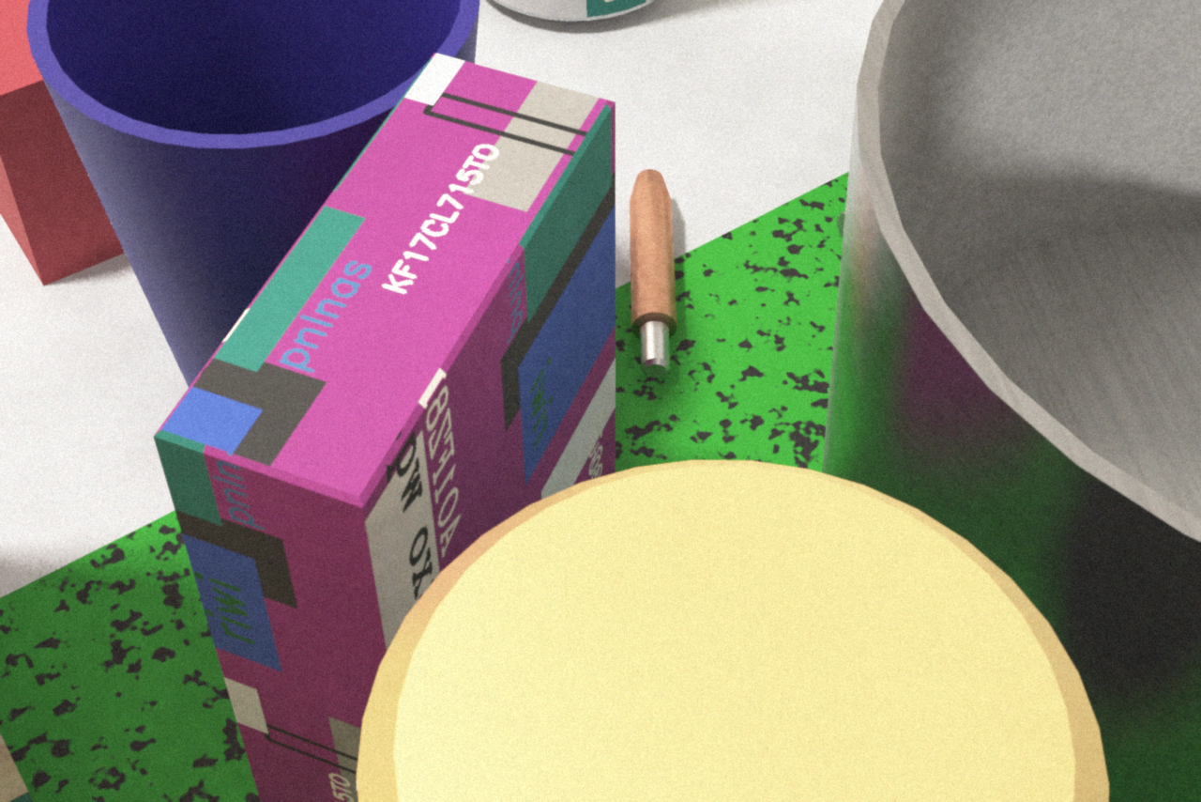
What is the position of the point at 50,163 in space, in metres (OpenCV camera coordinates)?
(-0.104, -0.045, 0.360)

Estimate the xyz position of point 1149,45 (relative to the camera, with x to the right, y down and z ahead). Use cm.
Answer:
(10.0, -6.5, 34.7)

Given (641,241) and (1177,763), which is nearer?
(1177,763)

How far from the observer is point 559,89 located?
269 mm

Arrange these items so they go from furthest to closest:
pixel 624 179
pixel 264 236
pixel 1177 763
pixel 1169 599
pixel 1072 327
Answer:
pixel 624 179 > pixel 1072 327 > pixel 264 236 > pixel 1177 763 > pixel 1169 599

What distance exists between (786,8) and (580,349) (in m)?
0.17

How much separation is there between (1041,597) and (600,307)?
0.08m

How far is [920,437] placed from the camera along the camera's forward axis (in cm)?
25.7

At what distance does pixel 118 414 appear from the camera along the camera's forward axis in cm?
35.7

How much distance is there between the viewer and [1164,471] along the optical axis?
1.115 ft

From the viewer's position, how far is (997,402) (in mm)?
233

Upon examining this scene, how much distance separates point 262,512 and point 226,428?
11 mm

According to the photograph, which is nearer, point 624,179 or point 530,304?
point 530,304

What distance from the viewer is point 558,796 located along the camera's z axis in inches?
7.10

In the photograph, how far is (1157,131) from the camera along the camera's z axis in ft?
1.19

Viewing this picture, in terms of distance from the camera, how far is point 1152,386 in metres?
0.35

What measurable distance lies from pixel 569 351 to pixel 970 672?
0.358 ft

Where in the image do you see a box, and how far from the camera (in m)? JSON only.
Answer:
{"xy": [397, 400], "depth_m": 0.232}
